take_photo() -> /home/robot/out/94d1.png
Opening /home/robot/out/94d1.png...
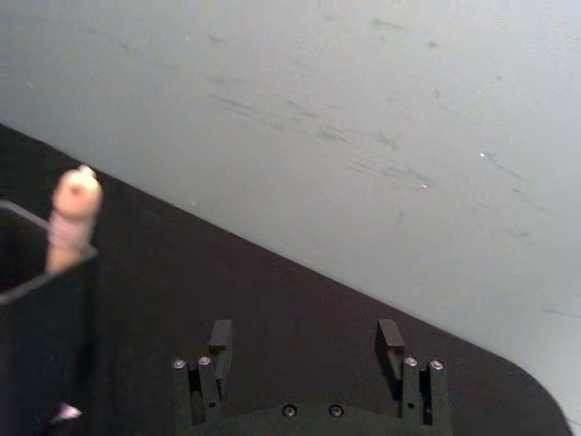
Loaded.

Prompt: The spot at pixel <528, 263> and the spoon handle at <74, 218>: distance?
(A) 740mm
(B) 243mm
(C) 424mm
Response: C

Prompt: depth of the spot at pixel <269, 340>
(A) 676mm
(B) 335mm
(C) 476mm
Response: B

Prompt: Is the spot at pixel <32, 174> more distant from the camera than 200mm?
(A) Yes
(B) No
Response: A

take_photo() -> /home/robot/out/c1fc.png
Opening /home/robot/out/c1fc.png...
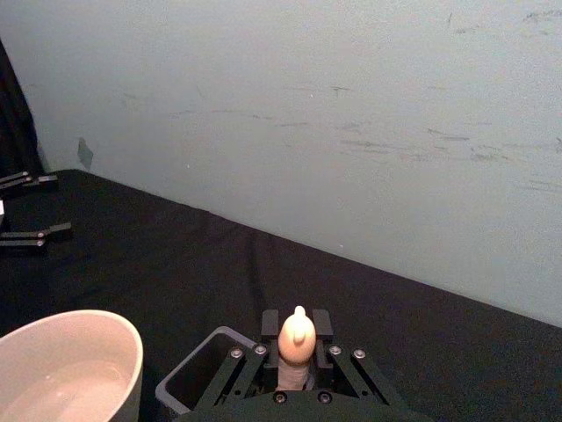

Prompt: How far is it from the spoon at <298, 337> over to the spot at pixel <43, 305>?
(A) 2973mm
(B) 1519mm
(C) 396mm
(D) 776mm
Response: C

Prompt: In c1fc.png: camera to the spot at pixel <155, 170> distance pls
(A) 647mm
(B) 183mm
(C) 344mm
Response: A

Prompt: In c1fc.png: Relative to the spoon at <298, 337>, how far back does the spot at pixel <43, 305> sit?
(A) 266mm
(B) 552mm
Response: A

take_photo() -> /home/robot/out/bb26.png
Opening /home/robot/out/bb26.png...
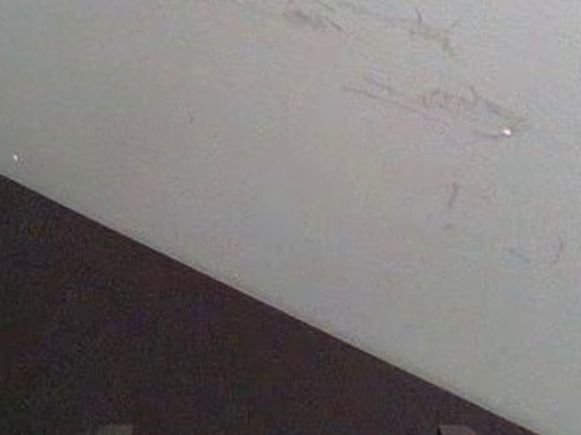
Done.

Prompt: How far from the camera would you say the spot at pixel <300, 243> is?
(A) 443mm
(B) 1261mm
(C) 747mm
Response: A

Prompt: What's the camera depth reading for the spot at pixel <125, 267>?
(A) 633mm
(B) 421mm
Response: B

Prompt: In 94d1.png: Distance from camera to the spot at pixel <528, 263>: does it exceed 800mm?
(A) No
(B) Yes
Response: A

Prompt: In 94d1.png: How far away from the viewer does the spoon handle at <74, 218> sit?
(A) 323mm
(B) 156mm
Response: B

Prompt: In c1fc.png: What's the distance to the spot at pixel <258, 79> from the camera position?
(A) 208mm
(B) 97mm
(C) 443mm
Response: C

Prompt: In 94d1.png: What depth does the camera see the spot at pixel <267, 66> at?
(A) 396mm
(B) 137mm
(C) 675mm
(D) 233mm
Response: A

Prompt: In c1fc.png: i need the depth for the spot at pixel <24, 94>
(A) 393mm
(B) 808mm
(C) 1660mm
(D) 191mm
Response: B

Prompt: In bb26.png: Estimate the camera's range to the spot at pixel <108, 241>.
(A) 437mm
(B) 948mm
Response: A

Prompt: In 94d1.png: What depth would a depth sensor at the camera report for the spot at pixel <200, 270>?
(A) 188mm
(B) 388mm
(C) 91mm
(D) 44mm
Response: B

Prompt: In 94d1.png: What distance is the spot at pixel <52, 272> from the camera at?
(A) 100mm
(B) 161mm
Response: B

